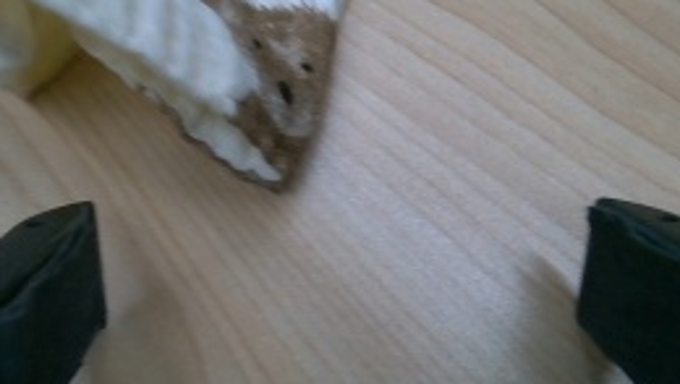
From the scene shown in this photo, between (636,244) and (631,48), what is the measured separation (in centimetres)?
7.2

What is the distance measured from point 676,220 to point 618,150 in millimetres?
42

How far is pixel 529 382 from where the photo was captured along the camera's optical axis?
9.9 centimetres

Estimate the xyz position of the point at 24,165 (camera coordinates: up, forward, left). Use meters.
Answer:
(0.005, 0.110, 0.064)

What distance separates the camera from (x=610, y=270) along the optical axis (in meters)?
0.08

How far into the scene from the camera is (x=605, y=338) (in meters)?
0.09

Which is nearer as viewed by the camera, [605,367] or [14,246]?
[14,246]

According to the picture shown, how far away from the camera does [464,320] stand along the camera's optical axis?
0.337 feet

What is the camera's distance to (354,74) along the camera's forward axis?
12.4 cm

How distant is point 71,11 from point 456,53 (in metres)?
0.08

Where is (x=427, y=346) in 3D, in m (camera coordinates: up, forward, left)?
(-0.027, 0.100, -0.015)

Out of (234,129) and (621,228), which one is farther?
(234,129)

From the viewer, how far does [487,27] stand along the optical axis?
132 mm

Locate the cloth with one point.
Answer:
(260, 43)

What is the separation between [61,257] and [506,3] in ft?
0.37

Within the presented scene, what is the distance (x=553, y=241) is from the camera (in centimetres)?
11.0

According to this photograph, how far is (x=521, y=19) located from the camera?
0.13 m

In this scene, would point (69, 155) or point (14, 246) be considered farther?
point (69, 155)
